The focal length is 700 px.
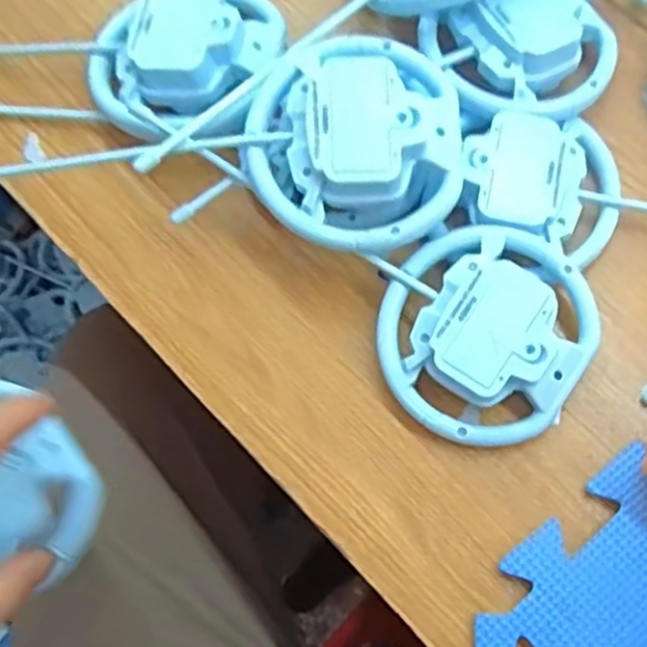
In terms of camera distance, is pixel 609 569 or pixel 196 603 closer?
pixel 609 569

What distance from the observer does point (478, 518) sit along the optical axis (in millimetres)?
314

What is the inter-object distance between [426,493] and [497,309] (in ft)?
0.303

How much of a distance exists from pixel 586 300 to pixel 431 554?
14.2cm

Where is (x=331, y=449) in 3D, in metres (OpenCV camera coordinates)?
(0.006, 0.062, 0.340)

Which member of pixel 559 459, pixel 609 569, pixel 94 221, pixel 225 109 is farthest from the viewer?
pixel 94 221

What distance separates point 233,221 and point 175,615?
0.764ft

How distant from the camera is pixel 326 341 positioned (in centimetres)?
36.2

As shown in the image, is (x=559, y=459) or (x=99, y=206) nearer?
(x=559, y=459)

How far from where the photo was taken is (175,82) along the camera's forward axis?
1.315ft

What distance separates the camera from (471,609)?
0.298 m

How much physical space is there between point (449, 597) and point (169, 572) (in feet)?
0.662

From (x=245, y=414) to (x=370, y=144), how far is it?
0.457ft

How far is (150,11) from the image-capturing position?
0.410 meters

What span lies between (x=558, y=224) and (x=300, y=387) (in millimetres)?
152

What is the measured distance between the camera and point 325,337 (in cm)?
36.2

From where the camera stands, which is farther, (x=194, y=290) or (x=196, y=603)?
(x=196, y=603)

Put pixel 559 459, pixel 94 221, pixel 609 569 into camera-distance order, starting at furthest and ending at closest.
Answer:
pixel 94 221 > pixel 559 459 > pixel 609 569

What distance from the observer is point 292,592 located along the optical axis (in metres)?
1.017

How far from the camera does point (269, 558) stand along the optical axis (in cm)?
101.0

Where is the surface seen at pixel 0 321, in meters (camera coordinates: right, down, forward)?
(-0.383, 0.008, 0.982)

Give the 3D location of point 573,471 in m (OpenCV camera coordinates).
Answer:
(0.120, 0.071, 0.313)

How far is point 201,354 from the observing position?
369mm
